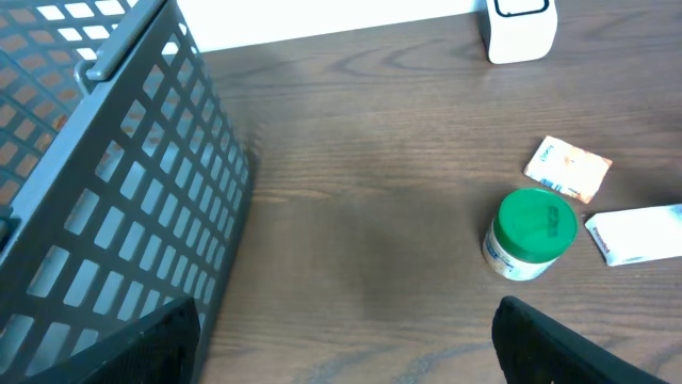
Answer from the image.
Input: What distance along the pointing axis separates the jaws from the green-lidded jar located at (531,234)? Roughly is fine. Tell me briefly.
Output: Estimated 19 cm.
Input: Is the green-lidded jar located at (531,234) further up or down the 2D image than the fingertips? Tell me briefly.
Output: In the 2D image, the green-lidded jar located at (531,234) appears further up.
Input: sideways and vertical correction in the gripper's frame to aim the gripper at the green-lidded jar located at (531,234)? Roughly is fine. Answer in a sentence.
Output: The alignment correction needed for the green-lidded jar located at (531,234) in gripper coordinates is 17 cm to the right and 9 cm down.
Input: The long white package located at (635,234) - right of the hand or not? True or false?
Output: true
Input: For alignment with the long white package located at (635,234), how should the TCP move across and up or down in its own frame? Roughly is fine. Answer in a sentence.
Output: The gripper should go 29 cm to the right and 12 cm down.
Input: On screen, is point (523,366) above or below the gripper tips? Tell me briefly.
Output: In the 2D image, point (523,366) is below the gripper tips.
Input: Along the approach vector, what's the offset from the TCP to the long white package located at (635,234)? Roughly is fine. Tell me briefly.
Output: The long white package located at (635,234): 22 cm.
